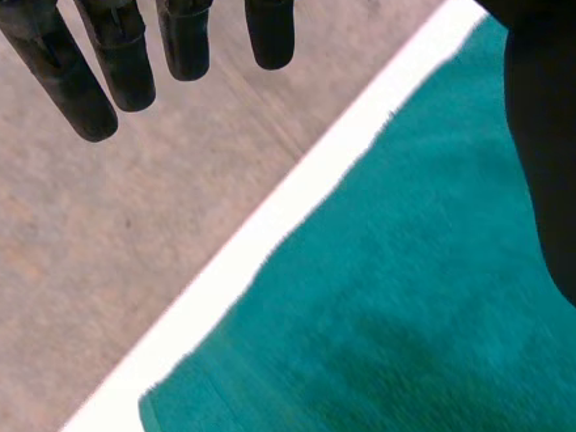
[request] Which is more close to camera, the spot at pixel x=430, y=216 or the spot at pixel x=232, y=121? Format: JSON
[reply] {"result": "spot at pixel x=430, y=216"}
[request] Which of the spot at pixel x=142, y=350 and the spot at pixel x=291, y=250 is the camera farther from? Format: JSON
[reply] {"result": "spot at pixel x=142, y=350"}
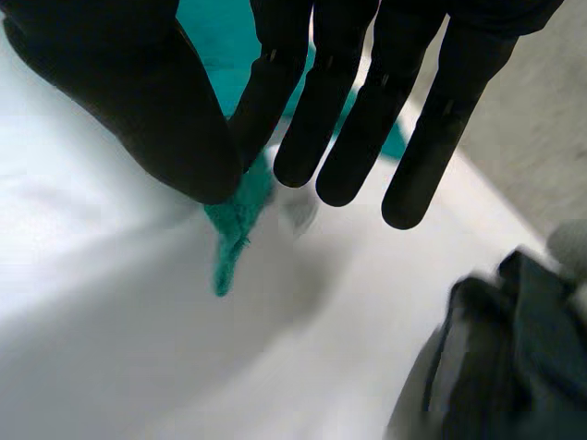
[request] Which is more close to camera, the spot at pixel x=73, y=252 or the spot at pixel x=359, y=267? Format: JSON
[reply] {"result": "spot at pixel x=73, y=252"}
[request] Which of the spot at pixel x=580, y=98 and the spot at pixel x=78, y=352 is the camera farther from? Format: JSON
[reply] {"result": "spot at pixel x=580, y=98"}
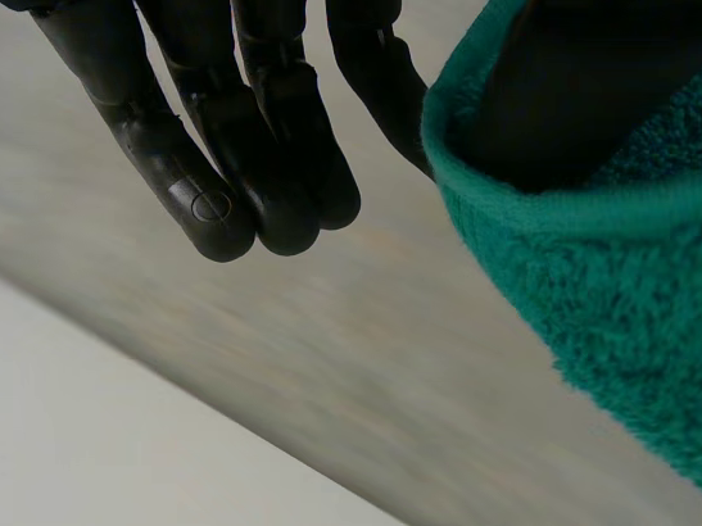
[request] Which of the spot at pixel x=82, y=222 and the spot at pixel x=598, y=463 is the camera farther from? Format: JSON
[reply] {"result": "spot at pixel x=82, y=222"}
